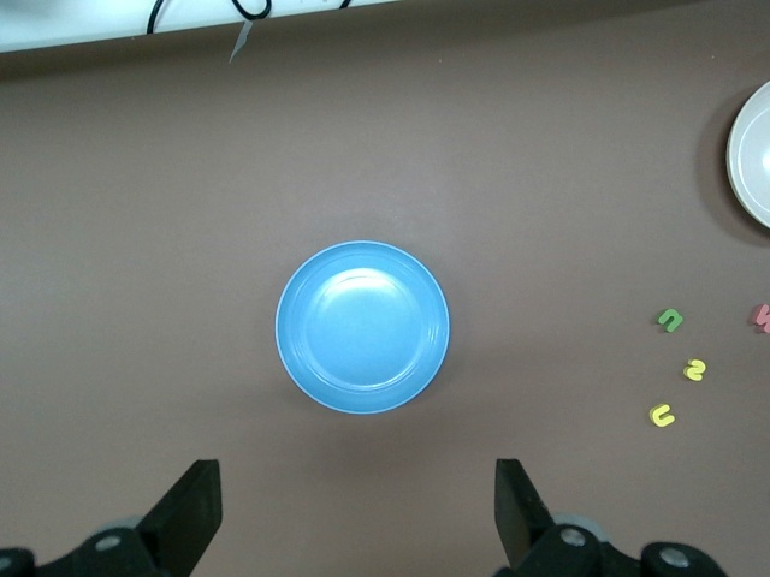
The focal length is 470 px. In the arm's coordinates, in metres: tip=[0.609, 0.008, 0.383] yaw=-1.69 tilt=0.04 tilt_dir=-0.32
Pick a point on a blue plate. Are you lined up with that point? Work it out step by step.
Blue plate: at (363, 327)
Where the gripper would land: (378, 331)
Error right in the picture ≈ -0.017 m
Error up in the picture ≈ 0.005 m
Picture right, in the arm's axes = (cos(yaw), sin(yaw)) = (cos(-1.69), sin(-1.69)) = (-0.119, -0.993)
Picture up, in the arm's axes = (-sin(yaw), cos(yaw)) = (0.993, -0.119)
Move = error right * picture right + error up * picture up = -0.017 * (-0.119, -0.993) + 0.005 * (0.993, -0.119) = (0.007, 0.016) m
Goal = tip + move = (0.609, 0.008) + (0.007, 0.016) = (0.616, 0.024) m
Length of the move = sqrt(0.007^2 + 0.016^2) = 0.017 m
Lined up (within 0.02 m)? 0.017 < 0.02, so yes
